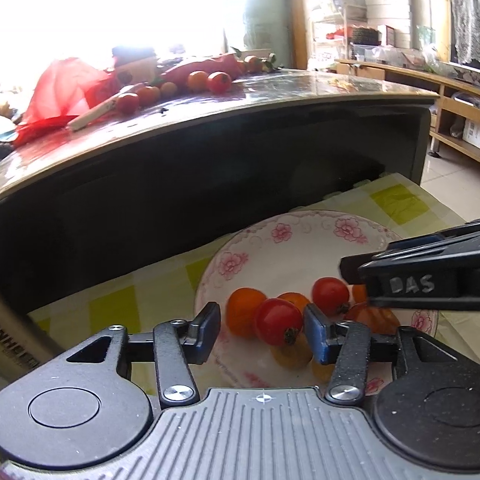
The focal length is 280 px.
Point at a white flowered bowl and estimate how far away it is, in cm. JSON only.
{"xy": [282, 254], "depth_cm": 25.6}
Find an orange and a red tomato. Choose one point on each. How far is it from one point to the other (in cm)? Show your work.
Orange: at (244, 302), depth ≈ 19.1 cm
Red tomato: at (330, 291), depth ≈ 19.9 cm
Difference across the image ≈ 6.2 cm
Depth difference = 19.9 - 19.1 = 0.8 cm
Distance = √(difference across the image² + depth difference²) = √(6.2² + 0.8²) = 6.3 cm
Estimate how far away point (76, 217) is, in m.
0.208
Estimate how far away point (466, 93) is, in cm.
82.7
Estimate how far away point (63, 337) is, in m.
0.217
